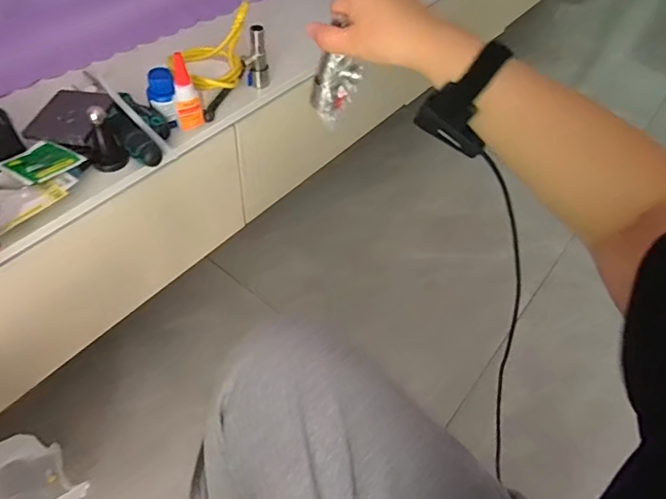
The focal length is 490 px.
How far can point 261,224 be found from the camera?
43.92 inches

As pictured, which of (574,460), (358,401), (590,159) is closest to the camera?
(590,159)

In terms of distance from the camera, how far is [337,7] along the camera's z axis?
438 millimetres

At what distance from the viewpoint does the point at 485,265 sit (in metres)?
1.004

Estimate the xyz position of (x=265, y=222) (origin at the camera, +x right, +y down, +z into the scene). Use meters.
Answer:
(-0.154, -0.061, 1.118)

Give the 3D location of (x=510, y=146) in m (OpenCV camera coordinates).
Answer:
(0.139, -0.081, 0.383)

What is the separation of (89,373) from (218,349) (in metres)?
0.237

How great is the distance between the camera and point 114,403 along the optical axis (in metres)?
0.893

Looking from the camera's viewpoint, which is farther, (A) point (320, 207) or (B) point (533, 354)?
(A) point (320, 207)

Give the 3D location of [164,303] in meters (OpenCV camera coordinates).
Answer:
(-0.338, 0.109, 0.985)

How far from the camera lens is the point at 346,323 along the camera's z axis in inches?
39.59

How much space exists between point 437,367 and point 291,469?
0.571m

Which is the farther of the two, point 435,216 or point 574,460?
point 435,216

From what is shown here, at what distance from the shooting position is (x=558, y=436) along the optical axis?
853 millimetres

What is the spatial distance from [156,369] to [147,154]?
0.519 metres

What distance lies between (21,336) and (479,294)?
0.793 metres

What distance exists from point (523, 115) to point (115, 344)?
0.828 metres

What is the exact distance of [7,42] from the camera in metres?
0.631

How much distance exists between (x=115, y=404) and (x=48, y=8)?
652 millimetres

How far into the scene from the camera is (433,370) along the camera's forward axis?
952mm

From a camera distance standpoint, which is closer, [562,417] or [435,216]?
[562,417]

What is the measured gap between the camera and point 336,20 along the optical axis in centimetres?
44.2

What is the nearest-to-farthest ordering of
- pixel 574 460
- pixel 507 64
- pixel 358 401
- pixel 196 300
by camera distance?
1. pixel 507 64
2. pixel 358 401
3. pixel 574 460
4. pixel 196 300
